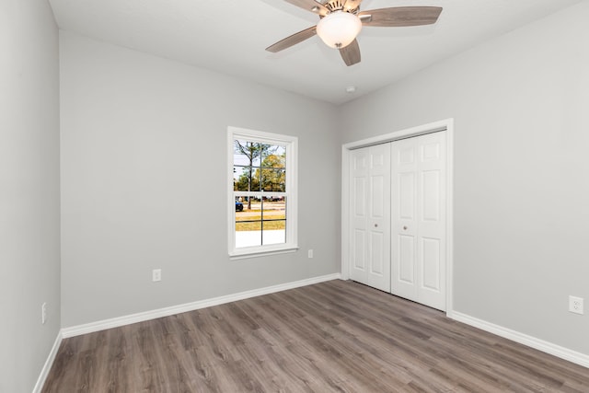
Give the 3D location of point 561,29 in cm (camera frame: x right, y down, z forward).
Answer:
(210, -131, 222)

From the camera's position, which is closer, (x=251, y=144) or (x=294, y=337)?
(x=294, y=337)

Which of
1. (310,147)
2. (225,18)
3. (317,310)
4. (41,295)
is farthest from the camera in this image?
(310,147)

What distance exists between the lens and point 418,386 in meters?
1.87

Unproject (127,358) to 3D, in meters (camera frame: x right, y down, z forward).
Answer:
(-1.30, 1.26, 2.19)

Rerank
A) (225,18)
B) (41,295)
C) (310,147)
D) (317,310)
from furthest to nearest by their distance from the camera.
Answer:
(310,147)
(317,310)
(225,18)
(41,295)

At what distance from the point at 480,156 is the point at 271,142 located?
7.88 feet

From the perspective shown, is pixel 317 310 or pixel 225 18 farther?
pixel 317 310

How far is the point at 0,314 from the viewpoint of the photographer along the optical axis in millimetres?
1263

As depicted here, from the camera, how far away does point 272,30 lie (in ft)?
8.23

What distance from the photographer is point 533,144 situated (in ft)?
7.77

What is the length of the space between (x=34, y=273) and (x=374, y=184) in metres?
3.55

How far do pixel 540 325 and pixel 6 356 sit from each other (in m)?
3.53

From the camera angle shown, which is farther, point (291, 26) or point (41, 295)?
point (291, 26)

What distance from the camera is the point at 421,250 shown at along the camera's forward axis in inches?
131

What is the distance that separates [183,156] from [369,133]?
2426mm

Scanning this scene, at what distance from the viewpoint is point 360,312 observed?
307 centimetres

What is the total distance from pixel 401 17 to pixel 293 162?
8.08 feet

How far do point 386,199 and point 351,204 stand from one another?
0.62 m

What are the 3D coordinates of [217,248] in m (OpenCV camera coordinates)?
(-0.90, 0.62, 3.30)

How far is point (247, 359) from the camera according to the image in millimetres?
2186

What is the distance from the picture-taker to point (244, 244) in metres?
3.64

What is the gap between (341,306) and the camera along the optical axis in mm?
3227
